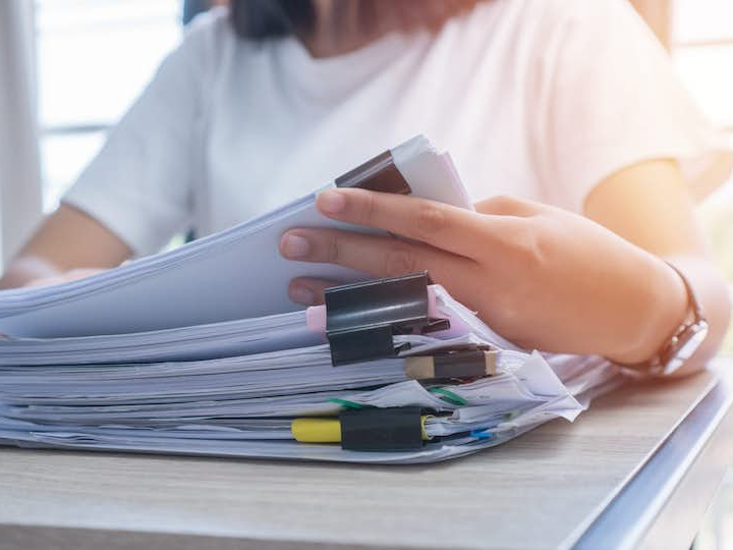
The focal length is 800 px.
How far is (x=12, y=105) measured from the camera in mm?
2603

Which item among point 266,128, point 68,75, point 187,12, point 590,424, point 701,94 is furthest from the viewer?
point 68,75

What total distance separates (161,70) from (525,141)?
1.74ft

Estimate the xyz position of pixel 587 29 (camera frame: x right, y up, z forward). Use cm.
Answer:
(23, 26, 85)

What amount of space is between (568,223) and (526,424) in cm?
11

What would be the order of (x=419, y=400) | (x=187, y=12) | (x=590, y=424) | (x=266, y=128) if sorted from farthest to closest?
(x=187, y=12) > (x=266, y=128) > (x=590, y=424) > (x=419, y=400)

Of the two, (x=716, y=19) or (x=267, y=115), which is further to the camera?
(x=716, y=19)

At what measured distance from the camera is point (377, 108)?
97 cm

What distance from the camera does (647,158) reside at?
72cm

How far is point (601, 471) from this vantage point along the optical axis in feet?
1.01

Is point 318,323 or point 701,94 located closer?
point 318,323

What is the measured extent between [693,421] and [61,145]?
2.84m

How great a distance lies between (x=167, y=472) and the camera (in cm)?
33

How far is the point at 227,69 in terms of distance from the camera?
1.07 meters

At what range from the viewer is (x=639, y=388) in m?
0.56

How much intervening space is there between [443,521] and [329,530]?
0.03m

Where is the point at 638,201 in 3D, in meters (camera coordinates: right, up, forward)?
(0.23, 0.06, 0.70)

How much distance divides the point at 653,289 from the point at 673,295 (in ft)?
0.12

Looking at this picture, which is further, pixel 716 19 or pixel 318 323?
pixel 716 19

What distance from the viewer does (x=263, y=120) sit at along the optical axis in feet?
3.33

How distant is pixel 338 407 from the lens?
357 mm

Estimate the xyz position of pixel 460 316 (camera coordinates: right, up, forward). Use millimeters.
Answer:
(39, -17, 338)

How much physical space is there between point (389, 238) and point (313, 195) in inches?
2.0
